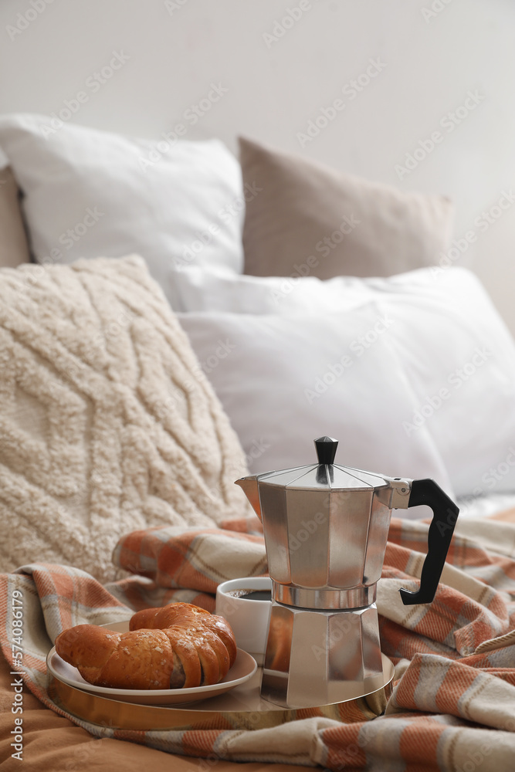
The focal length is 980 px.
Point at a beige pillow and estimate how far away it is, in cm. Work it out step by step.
Position in the image: (333, 220)
Endpoints: (247, 204), (448, 242)
Size in the image = sqrt((448 - 247)**2 + (242 - 204)**2) = 205 px
Actual size ~ 43.1 cm
Depth = focal length * actual size / size in the image = 980 * 43.1 / 205 = 206.0 cm
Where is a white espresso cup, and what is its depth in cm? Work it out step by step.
Position in the image: (246, 613)
Endpoints: (237, 579), (259, 664)
Size in the image = sqrt((259 - 237)**2 + (664 - 579)**2) = 88 px
Actual size ~ 8.1 cm
Depth = focal length * actual size / size in the image = 980 * 8.1 / 88 = 90.2 cm
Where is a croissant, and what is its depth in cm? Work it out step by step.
Position in the image: (153, 649)
Endpoints: (59, 654), (235, 645)
Size in the image = sqrt((235 - 59)**2 + (654 - 645)**2) = 176 px
Actual size ~ 14.3 cm
Depth = focal length * actual size / size in the image = 980 * 14.3 / 176 = 79.6 cm
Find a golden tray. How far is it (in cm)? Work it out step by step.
Position in the image: (215, 707)
Endpoints: (57, 705), (386, 702)
Size in the image = sqrt((386 - 57)**2 + (705 - 702)**2) = 329 px
Actual size ~ 26.4 cm
Depth = focal length * actual size / size in the image = 980 * 26.4 / 329 = 78.6 cm
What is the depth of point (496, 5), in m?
2.599
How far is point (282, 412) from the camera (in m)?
1.458
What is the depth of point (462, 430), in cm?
169.3
